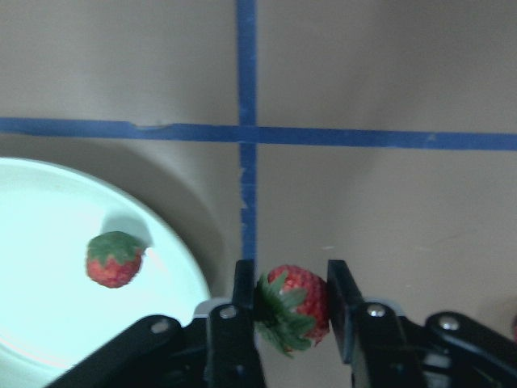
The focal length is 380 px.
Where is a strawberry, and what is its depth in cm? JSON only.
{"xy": [114, 255], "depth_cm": 20.7}
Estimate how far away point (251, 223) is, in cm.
23.0
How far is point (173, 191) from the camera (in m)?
0.221
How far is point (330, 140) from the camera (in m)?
0.206
